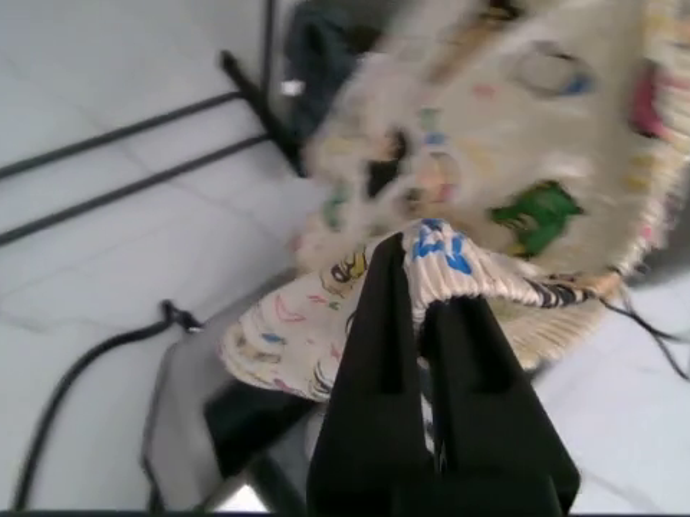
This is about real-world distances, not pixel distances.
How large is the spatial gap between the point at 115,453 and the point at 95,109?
2.502 feet

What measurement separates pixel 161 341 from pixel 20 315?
0.847ft

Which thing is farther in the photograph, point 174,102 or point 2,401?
point 174,102

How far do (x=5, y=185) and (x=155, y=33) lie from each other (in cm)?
53.9

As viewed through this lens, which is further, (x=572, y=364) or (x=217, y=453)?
(x=572, y=364)

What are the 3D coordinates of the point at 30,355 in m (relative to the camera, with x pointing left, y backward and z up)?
(0.574, -0.883, -0.179)

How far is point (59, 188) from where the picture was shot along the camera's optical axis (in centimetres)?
102.2

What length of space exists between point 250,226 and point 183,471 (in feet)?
1.88

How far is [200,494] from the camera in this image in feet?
2.06

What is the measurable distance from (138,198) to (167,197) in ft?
0.19

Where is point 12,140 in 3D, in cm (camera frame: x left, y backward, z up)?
(71.7, -104.5, 25.7)

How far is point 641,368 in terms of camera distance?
1129 mm

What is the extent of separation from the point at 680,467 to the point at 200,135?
1.40 meters

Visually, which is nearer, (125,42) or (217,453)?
(217,453)

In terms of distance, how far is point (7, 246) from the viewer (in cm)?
95.2

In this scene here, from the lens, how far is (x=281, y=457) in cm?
49.1

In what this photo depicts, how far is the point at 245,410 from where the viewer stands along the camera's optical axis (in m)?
0.69

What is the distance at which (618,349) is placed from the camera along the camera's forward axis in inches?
44.58

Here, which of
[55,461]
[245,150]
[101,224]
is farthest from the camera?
[245,150]

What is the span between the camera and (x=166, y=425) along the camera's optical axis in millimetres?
661

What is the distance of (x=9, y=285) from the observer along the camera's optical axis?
0.93m

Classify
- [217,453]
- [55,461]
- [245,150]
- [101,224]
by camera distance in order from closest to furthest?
[217,453], [55,461], [101,224], [245,150]

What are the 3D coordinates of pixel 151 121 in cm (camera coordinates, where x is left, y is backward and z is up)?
(45.4, -113.0, 32.5)
